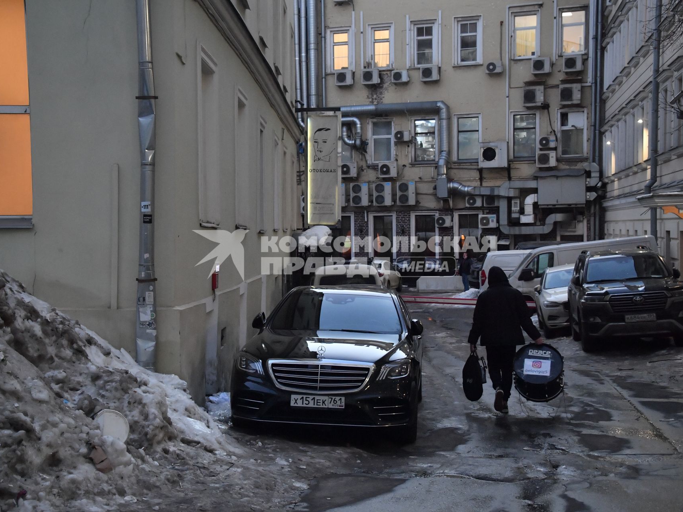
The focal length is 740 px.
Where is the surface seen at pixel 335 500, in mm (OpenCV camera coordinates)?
(-39, 1687, 5137)

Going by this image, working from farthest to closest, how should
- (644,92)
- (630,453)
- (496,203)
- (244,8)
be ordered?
(496,203) > (644,92) > (244,8) > (630,453)

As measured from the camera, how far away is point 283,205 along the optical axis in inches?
764

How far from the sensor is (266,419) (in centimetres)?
719

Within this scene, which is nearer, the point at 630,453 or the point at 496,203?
the point at 630,453

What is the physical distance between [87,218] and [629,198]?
22.0m

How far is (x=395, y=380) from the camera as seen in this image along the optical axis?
23.7 ft

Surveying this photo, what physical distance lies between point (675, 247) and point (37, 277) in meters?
17.4

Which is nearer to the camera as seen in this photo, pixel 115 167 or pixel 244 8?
pixel 115 167

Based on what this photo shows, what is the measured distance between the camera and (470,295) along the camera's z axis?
2814 cm

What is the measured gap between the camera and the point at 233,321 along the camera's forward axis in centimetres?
1163

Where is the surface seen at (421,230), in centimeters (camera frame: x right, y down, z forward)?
(375, -119, 3483)

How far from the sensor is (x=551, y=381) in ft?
27.6

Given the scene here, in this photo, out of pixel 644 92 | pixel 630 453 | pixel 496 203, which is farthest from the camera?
pixel 496 203

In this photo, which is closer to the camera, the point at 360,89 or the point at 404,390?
the point at 404,390

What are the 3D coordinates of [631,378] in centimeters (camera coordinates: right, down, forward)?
(448, 188, 1145)

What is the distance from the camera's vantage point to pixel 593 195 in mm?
32155

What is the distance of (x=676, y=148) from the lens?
19552 mm

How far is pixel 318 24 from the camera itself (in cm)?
3547

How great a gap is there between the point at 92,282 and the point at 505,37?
2974 cm

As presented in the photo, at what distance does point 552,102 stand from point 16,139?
2888 cm

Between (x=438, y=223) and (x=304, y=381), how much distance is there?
27468 millimetres

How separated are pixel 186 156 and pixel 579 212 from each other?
27317 mm
